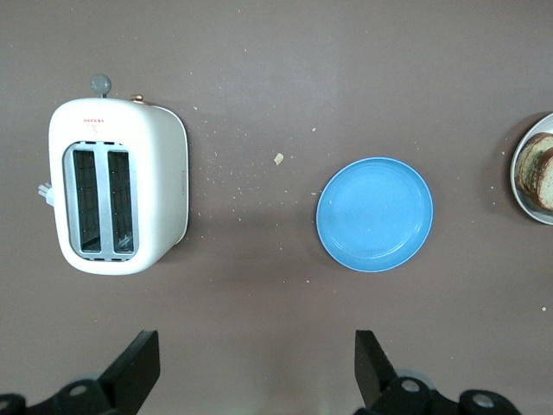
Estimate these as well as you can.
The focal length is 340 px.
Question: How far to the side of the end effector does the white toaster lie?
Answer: 20.2 centimeters to the left

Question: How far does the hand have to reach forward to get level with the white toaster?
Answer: ~27.9 centimeters

